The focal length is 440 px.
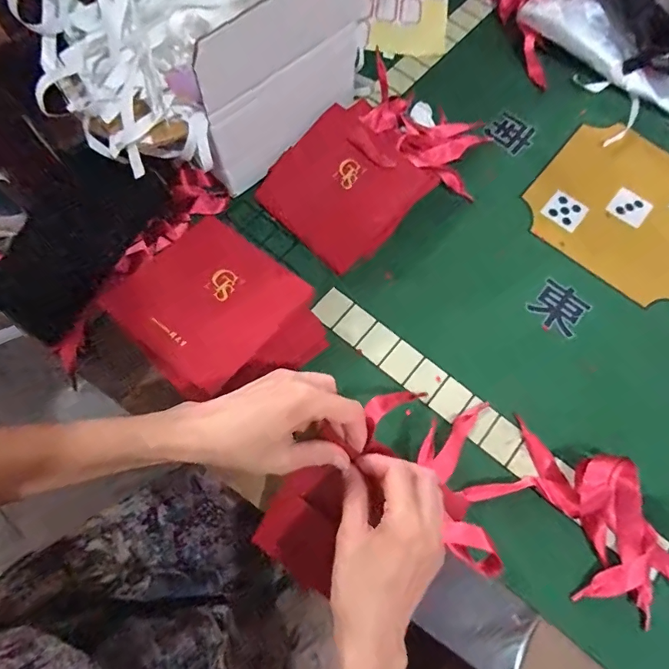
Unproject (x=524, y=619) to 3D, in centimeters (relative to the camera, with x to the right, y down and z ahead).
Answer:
(16.1, 24.1, 35.4)

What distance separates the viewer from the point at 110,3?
350 millimetres

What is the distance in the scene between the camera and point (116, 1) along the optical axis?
0.346 m

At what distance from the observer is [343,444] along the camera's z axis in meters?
0.343

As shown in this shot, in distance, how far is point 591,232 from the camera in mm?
506

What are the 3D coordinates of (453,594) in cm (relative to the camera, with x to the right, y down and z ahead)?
(10.5, 22.8, 37.1)

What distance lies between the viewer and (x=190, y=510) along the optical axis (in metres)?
0.494

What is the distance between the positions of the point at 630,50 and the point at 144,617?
33.81 inches

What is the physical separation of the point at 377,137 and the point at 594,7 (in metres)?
0.367

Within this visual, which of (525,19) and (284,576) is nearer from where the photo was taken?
(284,576)

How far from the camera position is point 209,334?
0.433 meters

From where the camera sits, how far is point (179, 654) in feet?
1.342

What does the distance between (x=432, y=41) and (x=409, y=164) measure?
256 millimetres

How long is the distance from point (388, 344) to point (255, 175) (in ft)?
0.787

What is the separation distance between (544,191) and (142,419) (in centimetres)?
49.6

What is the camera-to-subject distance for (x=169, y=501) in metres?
0.493

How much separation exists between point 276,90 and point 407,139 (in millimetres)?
146

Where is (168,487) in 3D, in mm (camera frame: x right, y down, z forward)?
(-191, 177, 508)

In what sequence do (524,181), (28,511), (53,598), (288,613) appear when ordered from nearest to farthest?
(53,598), (288,613), (524,181), (28,511)

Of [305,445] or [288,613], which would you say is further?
[288,613]

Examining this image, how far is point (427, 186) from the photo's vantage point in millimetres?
483

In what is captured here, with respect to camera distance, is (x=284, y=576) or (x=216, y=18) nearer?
(x=216, y=18)

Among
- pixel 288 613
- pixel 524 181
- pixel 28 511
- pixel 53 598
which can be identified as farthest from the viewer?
pixel 28 511
